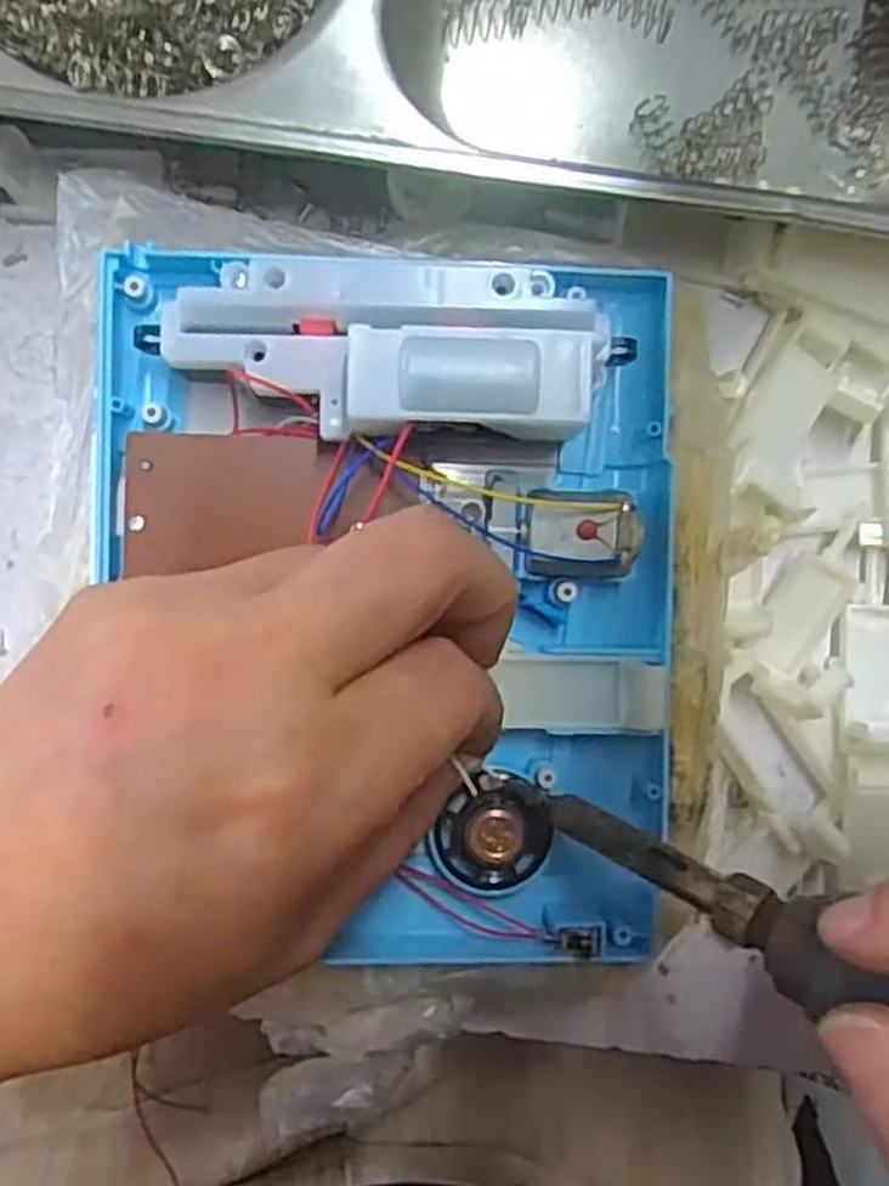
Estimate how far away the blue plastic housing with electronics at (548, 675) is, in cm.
21.2
